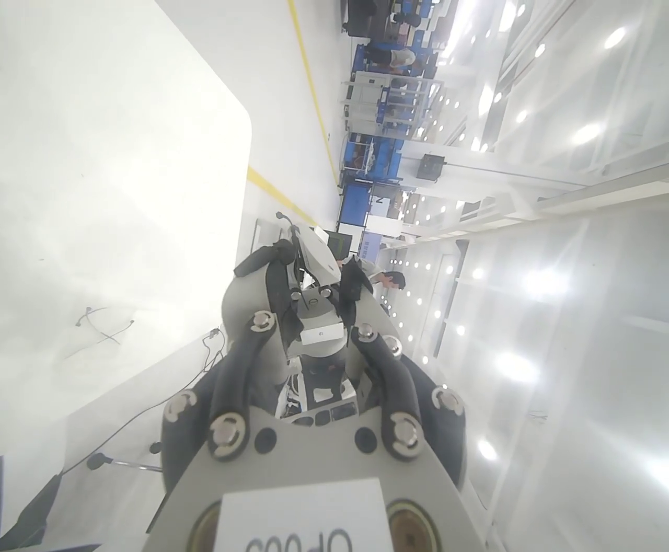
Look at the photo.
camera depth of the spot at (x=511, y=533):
330.9cm
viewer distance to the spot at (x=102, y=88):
29.0cm
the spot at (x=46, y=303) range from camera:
28.3cm
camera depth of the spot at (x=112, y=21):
28.2cm
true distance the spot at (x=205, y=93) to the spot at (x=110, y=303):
41.6cm
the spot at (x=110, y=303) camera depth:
36.1cm
